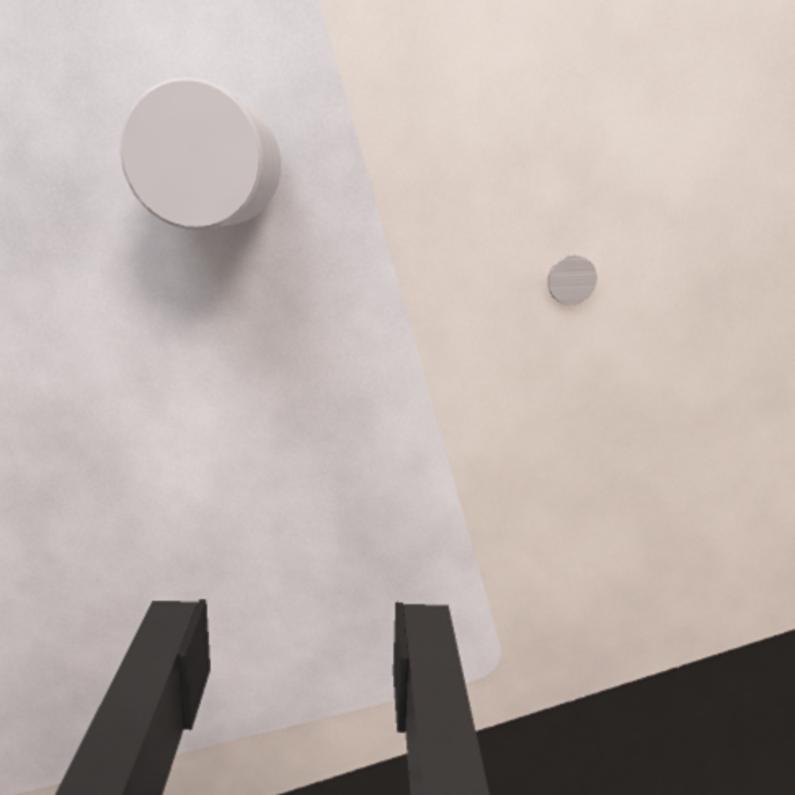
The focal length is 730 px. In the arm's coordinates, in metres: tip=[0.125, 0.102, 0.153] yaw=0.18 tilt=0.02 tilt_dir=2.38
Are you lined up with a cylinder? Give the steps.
Cylinder: at (198, 155)
Where the gripper would land: (334, 414)
Offset right in the picture ≈ -0.038 m
Offset up in the picture ≈ 0.092 m
Picture right, in the arm's axes = (cos(yaw), sin(yaw)) = (cos(0.18), sin(0.18)) = (0.984, 0.179)
Picture up, in the arm's axes = (-sin(yaw), cos(yaw)) = (-0.179, 0.984)
Move = offset right × picture right + offset up × picture up = -0.038 × (0.984, 0.179) + 0.092 × (-0.179, 0.984) = (-0.054, 0.084) m
Goal = tip + move = (0.125, 0.102) + (-0.054, 0.084) = (0.071, 0.186) m
Length of the move = √((-0.054)² + 0.084²) = 0.100 m
Lined up (within 0.02 m)? 0.100 ≥ 0.02, so no
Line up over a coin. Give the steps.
Coin: at (572, 279)
Where the gripper would land: (334, 414)
Offset right in the picture ≈ 0.088 m
Offset up in the picture ≈ 0.055 m
Picture right, in the arm's axes = (cos(yaw), sin(yaw)) = (cos(0.18), sin(0.18)) = (0.984, 0.179)
Picture up, in the arm's axes = (-sin(yaw), cos(yaw)) = (-0.179, 0.984)
Move = offset right × picture right + offset up × picture up = 0.088 × (0.984, 0.179) + 0.055 × (-0.179, 0.984) = (0.077, 0.070) m
Goal = tip + move = (0.125, 0.102) + (0.077, 0.070) = (0.202, 0.172) m
Length of the move = √(0.077² + 0.070²) = 0.104 m
Lined up before the move (within 0.02 m)? 0.104 ≥ 0.02, so no
